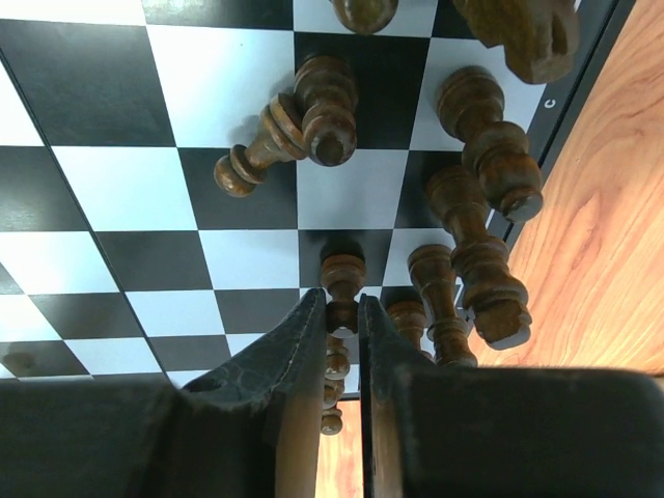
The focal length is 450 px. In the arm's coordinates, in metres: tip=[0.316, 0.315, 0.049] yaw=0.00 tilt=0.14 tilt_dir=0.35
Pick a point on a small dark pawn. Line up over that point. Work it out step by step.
Small dark pawn: pixel (342, 278)
Spot straight below the gripper: (339, 278)
Error right in the picture ~ 0.001 m
Error up in the picture ~ 0.002 m
Picture right, in the arm's axes = (cos(yaw), sin(yaw)) = (cos(0.00), sin(0.00)) = (1.000, 0.000)
Picture up, in the arm's axes = (-sin(yaw), cos(yaw)) = (0.000, 1.000)
Move = error right * picture right + error up * picture up = 0.001 * (1.000, 0.000) + 0.002 * (0.000, 1.000) = (0.001, 0.002) m
New position = tip + move = (0.316, 0.315) + (0.001, 0.002) = (0.317, 0.317) m
Distance to move = sqrt(0.001**2 + 0.002**2) = 0.002 m
Lined up to begin with (within 0.02 m)? 0.002 < 0.02, so yes
